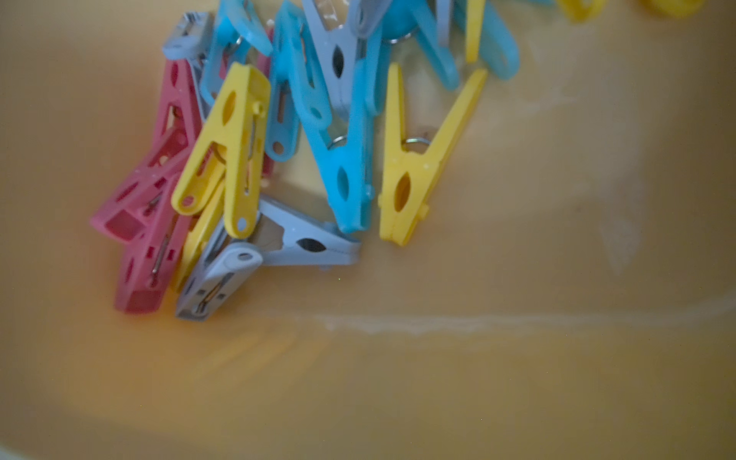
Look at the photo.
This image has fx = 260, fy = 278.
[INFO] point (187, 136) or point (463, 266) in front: Point (463, 266)
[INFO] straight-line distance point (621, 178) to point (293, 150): 112 mm
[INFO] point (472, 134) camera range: 90 mm
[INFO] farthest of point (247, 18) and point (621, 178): Point (247, 18)
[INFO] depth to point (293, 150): 108 mm
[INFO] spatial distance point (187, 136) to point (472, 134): 125 mm
